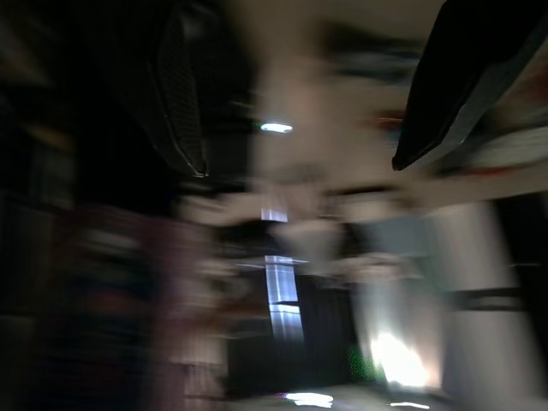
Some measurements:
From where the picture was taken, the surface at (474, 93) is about 68 mm away.
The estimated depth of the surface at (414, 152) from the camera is 90 mm.
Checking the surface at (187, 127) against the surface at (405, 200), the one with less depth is the surface at (187, 127).
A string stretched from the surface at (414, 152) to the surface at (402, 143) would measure 9 mm.
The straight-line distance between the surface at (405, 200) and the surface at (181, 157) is 954 mm.
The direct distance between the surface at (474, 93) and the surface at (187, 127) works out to 65 mm.
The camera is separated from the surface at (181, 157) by 85 mm.
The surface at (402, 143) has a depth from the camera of 98 mm.
